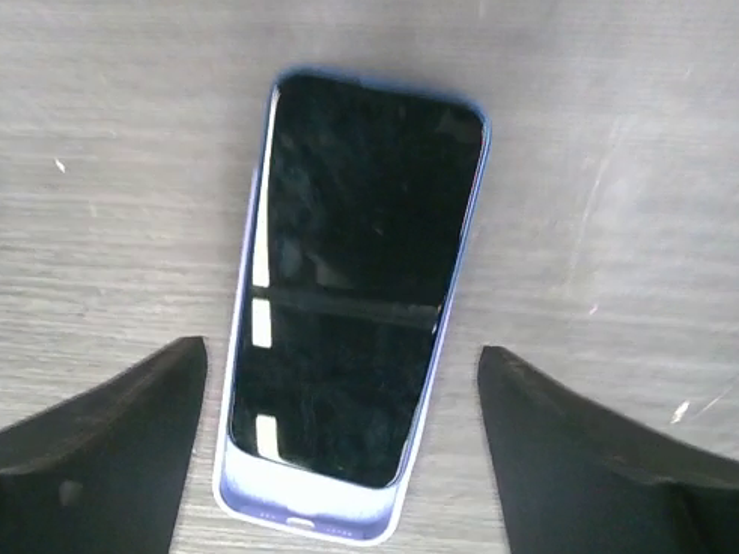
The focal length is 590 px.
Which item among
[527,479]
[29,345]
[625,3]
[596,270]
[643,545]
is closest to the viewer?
[643,545]

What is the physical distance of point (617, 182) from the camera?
0.204 meters

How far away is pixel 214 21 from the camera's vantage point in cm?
19.8

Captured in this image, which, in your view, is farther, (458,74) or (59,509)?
(458,74)

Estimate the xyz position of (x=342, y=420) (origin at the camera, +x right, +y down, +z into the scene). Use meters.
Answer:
(-0.010, 0.054, 0.219)

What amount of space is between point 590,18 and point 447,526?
19.7cm

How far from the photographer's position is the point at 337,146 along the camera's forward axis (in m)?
0.192

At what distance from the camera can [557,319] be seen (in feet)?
0.715

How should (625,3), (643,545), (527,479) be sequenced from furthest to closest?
(625,3) → (527,479) → (643,545)

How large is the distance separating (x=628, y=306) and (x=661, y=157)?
0.053 m

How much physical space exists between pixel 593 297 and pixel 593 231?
0.080 ft

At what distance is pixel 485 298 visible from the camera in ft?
0.713

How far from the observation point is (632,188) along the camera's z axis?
0.671ft

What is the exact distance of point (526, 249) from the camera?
0.695 ft

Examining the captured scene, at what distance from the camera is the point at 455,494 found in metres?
0.239

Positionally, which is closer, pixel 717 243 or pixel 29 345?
pixel 717 243

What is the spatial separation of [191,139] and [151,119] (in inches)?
0.63

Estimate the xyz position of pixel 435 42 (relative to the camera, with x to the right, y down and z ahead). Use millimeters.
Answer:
(22, -77, 196)

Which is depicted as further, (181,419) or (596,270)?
(596,270)

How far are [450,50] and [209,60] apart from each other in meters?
0.082

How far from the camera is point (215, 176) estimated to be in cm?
21.2

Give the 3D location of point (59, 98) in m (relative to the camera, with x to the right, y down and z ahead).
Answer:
(-0.111, -0.064, 0.207)

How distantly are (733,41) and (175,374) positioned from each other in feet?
0.643
